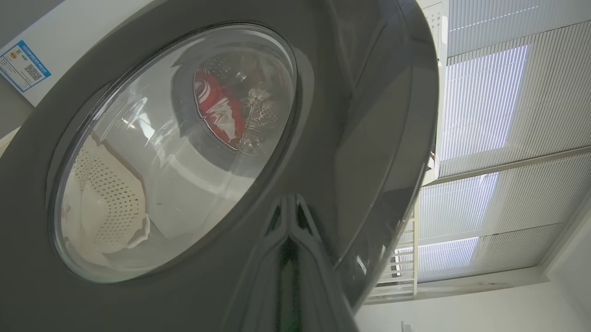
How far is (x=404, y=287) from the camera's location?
6.141ft

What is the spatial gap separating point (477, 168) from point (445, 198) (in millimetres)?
249

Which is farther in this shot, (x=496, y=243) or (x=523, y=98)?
(x=496, y=243)

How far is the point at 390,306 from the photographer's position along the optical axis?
1956 millimetres

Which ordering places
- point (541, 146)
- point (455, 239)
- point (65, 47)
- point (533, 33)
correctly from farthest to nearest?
point (455, 239)
point (541, 146)
point (533, 33)
point (65, 47)

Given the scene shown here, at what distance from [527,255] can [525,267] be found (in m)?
0.211

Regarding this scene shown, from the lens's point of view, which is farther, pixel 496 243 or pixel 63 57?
pixel 496 243

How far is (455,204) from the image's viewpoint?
4.653 feet

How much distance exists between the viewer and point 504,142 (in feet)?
3.899

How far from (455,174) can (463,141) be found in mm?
222

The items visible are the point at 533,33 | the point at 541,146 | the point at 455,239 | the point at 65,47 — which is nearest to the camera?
the point at 65,47

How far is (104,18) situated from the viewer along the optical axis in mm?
308

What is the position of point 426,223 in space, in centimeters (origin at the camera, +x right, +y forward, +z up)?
(89.9, 151.8, -44.2)

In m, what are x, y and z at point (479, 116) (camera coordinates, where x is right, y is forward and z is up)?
(0.948, 1.119, 0.221)

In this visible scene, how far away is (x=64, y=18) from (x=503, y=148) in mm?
1765

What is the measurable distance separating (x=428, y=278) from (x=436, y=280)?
82mm

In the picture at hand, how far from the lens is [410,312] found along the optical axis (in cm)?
187.1

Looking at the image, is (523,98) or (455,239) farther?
(455,239)

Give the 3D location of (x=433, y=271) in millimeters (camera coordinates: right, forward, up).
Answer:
(1179, 1871, -961)

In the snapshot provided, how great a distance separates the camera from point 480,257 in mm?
1743

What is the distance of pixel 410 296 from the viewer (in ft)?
6.441

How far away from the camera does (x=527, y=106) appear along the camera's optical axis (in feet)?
3.493

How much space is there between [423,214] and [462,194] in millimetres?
262
